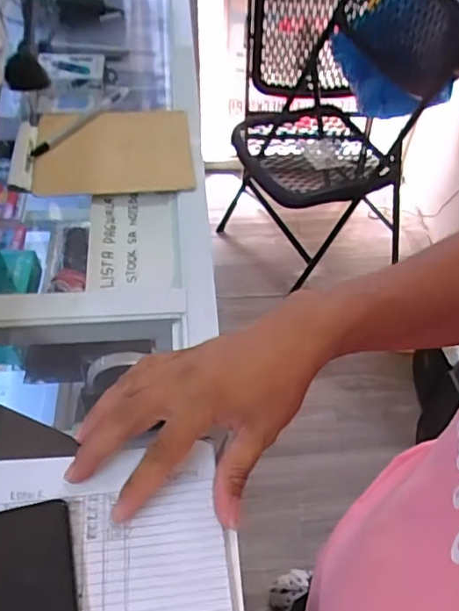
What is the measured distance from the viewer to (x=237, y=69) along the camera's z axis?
188.1 cm

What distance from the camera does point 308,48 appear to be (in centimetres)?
179.7

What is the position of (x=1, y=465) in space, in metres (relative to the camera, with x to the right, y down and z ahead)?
(-0.149, 0.105, 0.344)

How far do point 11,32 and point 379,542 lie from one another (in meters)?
1.100

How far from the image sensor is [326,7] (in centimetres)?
171.0

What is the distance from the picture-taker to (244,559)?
1.270m

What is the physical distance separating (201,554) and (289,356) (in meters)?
0.136

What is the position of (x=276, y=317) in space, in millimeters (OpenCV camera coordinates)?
(33, 9, 366)

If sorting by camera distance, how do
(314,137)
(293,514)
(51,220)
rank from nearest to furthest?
(51,220) < (293,514) < (314,137)

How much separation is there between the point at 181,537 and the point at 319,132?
1.627 meters

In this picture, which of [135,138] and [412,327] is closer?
[412,327]

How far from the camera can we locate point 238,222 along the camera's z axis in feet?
6.632

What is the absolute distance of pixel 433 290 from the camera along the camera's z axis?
0.390m

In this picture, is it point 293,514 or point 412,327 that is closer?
point 412,327

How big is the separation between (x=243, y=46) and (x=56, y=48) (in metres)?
0.880

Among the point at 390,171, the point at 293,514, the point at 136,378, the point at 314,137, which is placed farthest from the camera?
the point at 314,137

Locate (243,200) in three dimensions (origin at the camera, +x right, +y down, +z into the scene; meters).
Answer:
(0.057, -0.389, 2.059)

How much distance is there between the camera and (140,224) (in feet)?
1.713

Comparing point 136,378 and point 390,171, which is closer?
point 136,378

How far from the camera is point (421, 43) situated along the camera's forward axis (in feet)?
4.857

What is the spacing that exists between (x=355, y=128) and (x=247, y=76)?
0.407m

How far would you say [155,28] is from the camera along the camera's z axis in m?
1.174

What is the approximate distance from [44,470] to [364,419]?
4.558 feet
